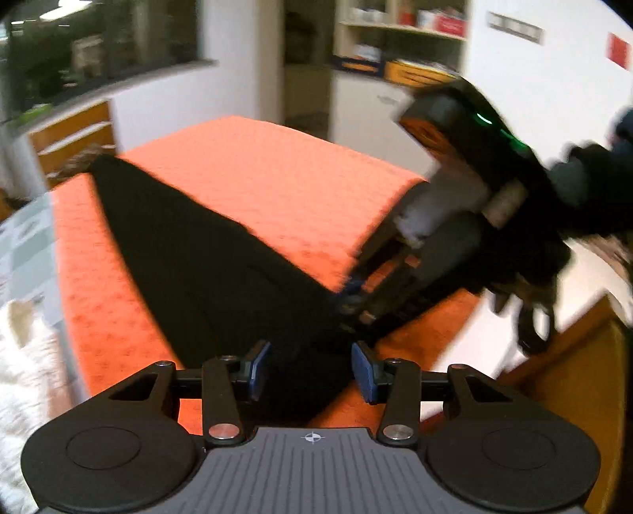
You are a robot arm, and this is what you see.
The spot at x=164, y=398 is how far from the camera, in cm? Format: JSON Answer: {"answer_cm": 7.0}
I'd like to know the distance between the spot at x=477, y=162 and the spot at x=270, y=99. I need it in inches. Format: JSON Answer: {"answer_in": 103.4}
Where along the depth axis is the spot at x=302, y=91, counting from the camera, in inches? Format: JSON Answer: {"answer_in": 105.1}
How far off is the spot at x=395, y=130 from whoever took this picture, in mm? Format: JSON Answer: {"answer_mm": 1476}
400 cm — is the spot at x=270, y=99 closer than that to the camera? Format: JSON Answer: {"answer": true}
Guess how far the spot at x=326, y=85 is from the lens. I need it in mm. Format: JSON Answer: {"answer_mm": 2629}
